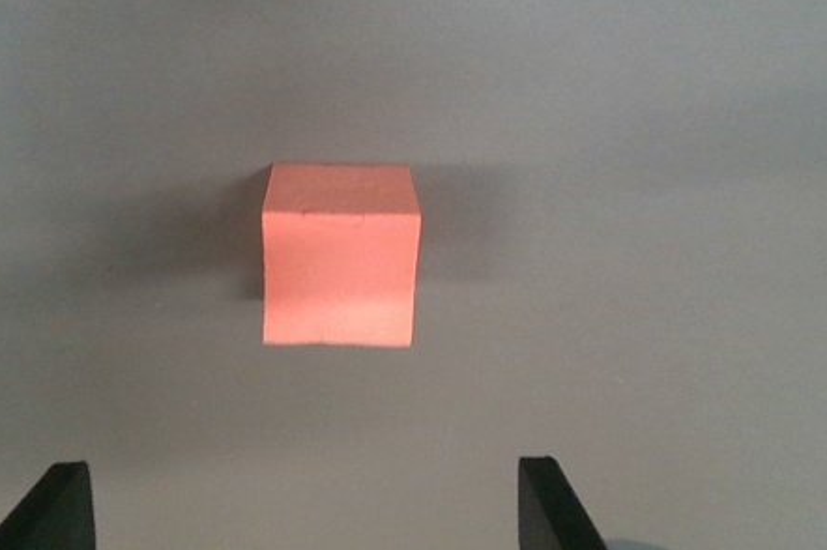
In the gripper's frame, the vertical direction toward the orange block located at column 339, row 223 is up.
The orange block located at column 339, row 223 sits 13.5 centimetres from the gripper's fingertips.
